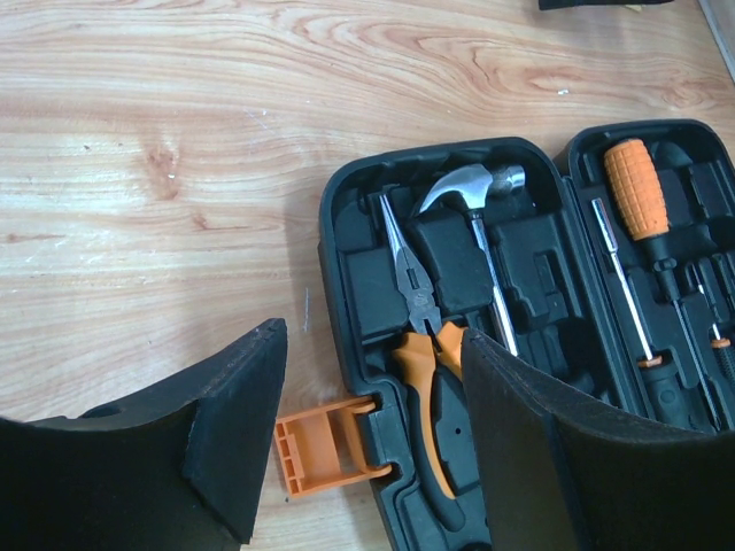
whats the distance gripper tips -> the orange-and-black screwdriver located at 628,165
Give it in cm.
About 22.5 centimetres.
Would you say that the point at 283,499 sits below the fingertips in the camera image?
Yes.
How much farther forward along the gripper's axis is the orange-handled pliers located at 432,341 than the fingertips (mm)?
About 37 millimetres.
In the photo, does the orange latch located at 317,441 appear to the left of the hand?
Yes.
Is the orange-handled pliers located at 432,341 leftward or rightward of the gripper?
Right.
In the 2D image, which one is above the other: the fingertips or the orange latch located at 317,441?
The fingertips.
